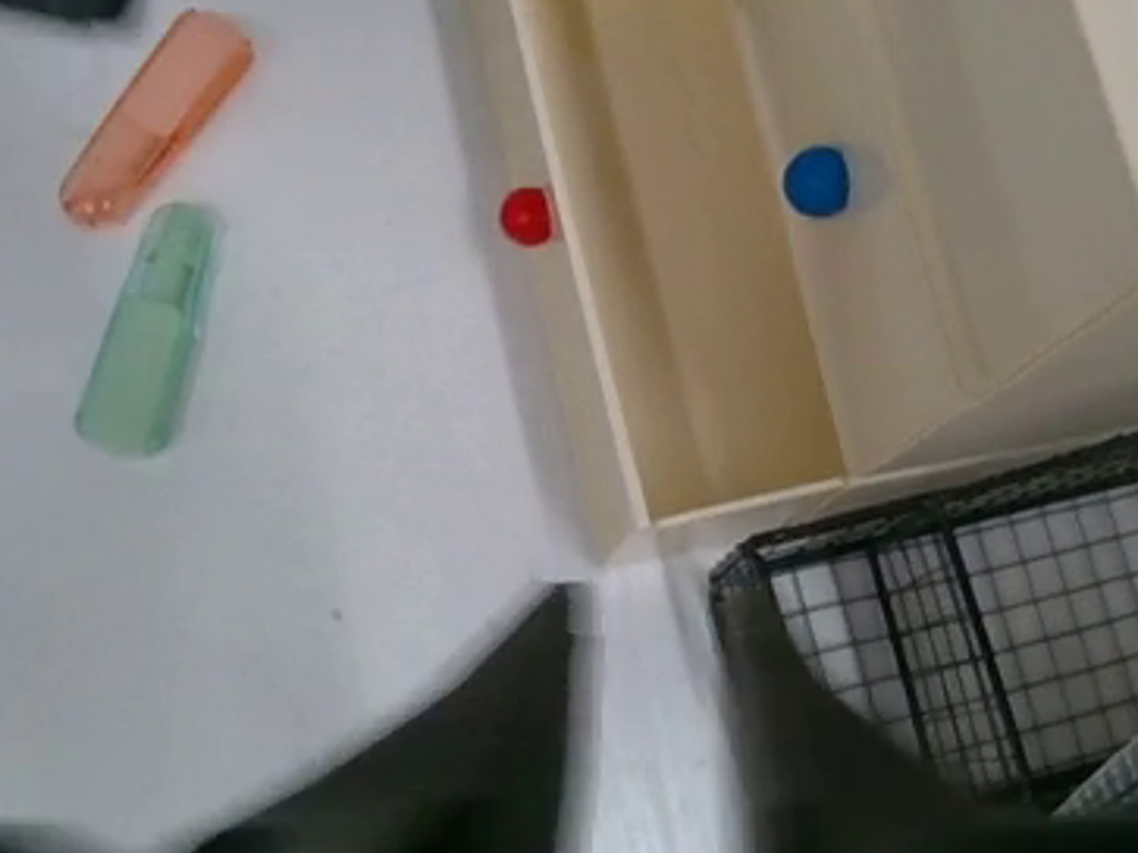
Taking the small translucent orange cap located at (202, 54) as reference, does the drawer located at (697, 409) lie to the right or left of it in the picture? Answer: right
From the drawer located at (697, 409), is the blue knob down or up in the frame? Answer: up
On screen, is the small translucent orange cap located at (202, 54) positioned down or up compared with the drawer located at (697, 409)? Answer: up
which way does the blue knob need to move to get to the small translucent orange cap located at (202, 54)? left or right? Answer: left
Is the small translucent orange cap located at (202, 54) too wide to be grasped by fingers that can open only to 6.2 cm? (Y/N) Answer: N
